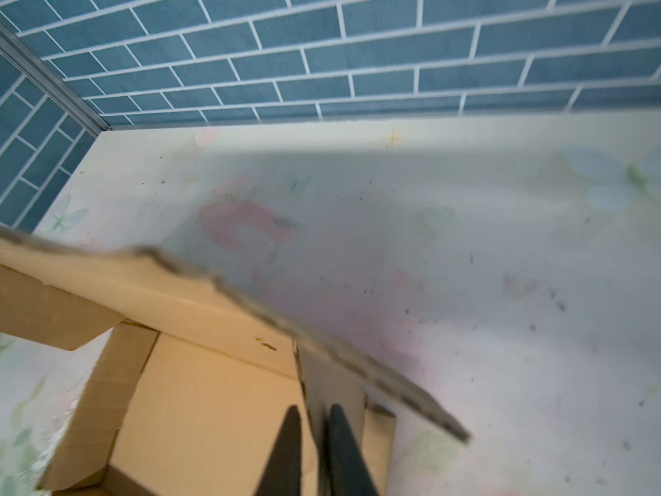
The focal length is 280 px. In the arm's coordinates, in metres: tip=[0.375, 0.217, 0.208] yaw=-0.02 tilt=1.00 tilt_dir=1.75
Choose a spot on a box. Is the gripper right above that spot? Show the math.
Box: at (205, 366)
Spot straight below the gripper: (369, 422)
Error right in the picture ≈ -0.181 m
Error up in the picture ≈ 0.053 m
Picture right, in the arm's axes = (cos(yaw), sin(yaw)) = (cos(-0.02), sin(-0.02)) = (1.000, -0.020)
Picture up, in the arm's axes = (-sin(yaw), cos(yaw)) = (0.020, 1.000)
Move = error right · picture right + error up · picture up = -0.181 · (1.000, -0.020) + 0.053 · (0.020, 1.000) = (-0.180, 0.057) m
Goal = tip + move = (0.375, 0.217) + (-0.180, 0.057) = (0.195, 0.274) m
Length of the move = √((-0.180)² + 0.057²) = 0.189 m
Lined up (within 0.02 m)? 0.189 ≥ 0.02, so no
